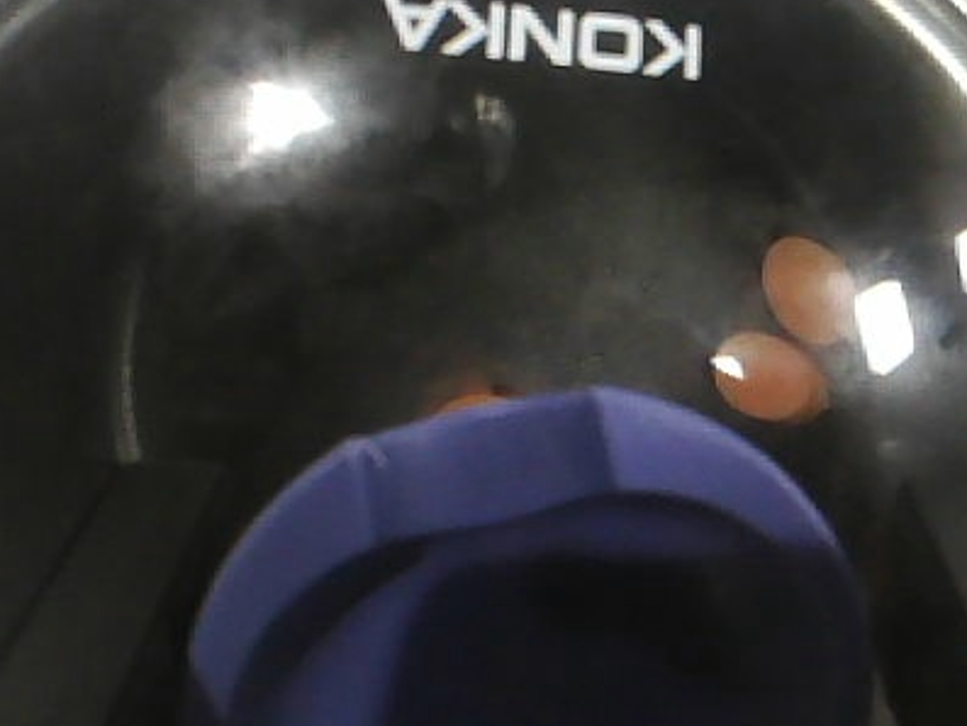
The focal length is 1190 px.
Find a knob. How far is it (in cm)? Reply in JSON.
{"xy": [529, 663], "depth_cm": 9.2}
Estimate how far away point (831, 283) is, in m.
0.23
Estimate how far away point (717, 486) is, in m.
0.09
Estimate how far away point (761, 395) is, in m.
0.23
